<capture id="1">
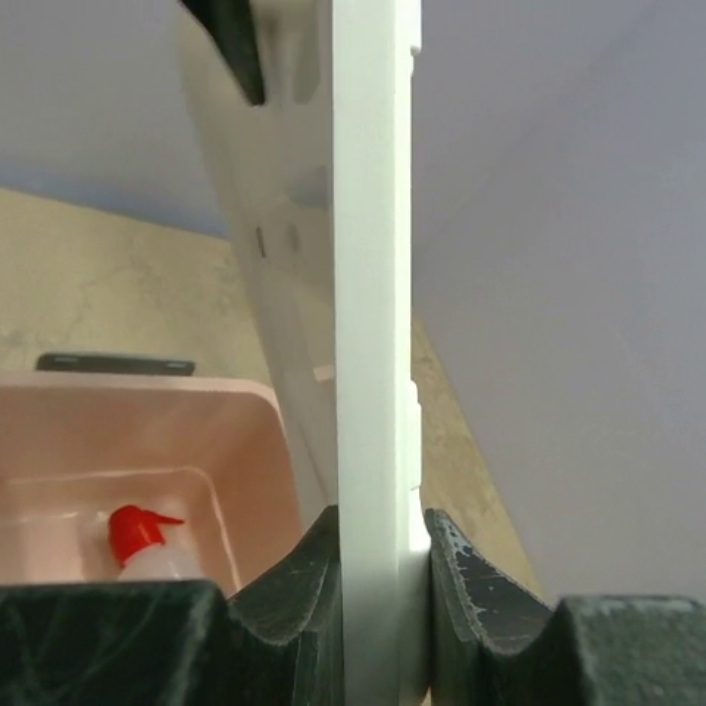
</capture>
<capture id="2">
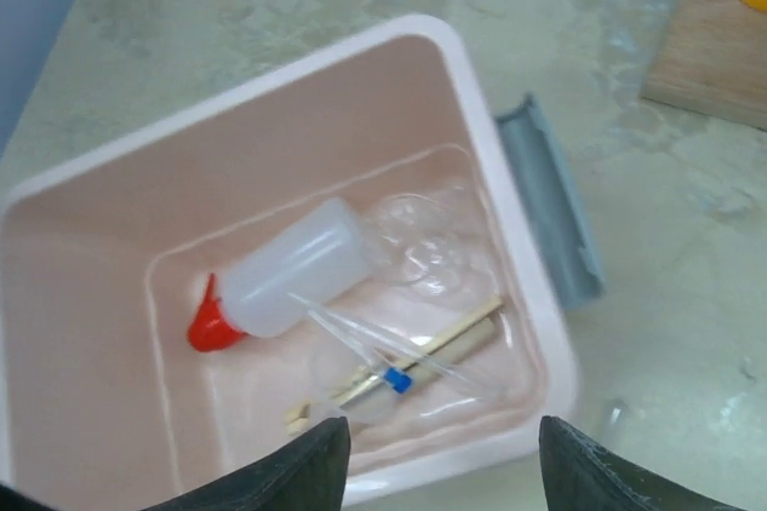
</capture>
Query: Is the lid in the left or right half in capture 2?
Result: right
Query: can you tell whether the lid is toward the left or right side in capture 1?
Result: left
